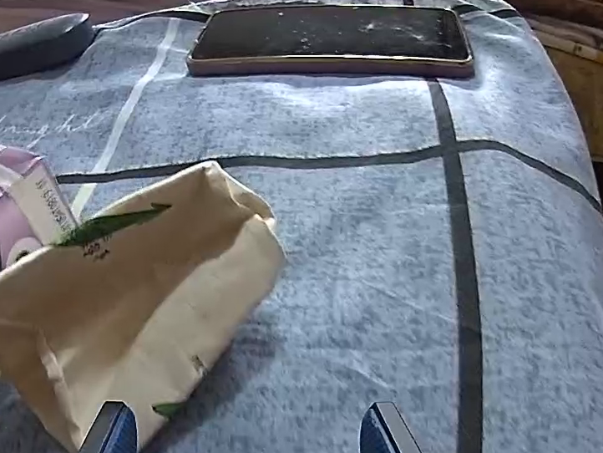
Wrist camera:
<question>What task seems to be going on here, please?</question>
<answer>The gripper seems to be getting ready to pick up or move one of the items lying on the fabric-covered surface.</answer>
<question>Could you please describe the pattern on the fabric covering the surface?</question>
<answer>The fabric is a mottled grey-blue with dark and pale lines crossing it.</answer>
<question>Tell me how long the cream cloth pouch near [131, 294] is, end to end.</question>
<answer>8.8 cm</answer>
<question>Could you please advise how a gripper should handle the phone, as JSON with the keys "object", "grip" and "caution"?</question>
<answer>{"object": "phone", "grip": "hold it gently by its opposite edges", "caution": "avoid pressing on the screen"}</answer>
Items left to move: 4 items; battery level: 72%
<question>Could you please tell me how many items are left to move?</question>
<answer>There are 4 items left to move.</answer>
